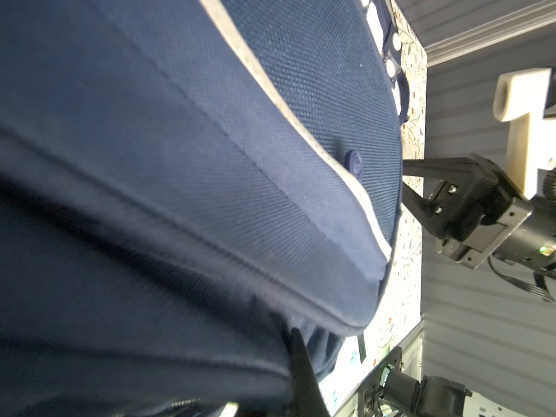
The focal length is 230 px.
<question>Checking: how far is point (533, 269) from my camera right now?</question>
<answer>20 centimeters</answer>
<question>What is the true 3D distance from point (476, 59) to point (522, 102)?</question>
<answer>67 centimeters</answer>
<question>Answer this for the image: point (389, 297) closer to the camera than point (323, 13)?</question>
<answer>Nope</answer>
<question>Seen from the camera, which is farther off, point (490, 389) or point (522, 102)?</question>
<answer>Point (490, 389)</answer>
<question>Which one is closer up, point (284, 109) or point (476, 59)?</question>
<answer>Point (284, 109)</answer>
<question>distance from point (284, 109) to point (323, 13)?</question>
<answer>4 centimeters</answer>
<question>what is distance between point (533, 269) and point (490, 389)</question>
<answer>65 centimeters</answer>
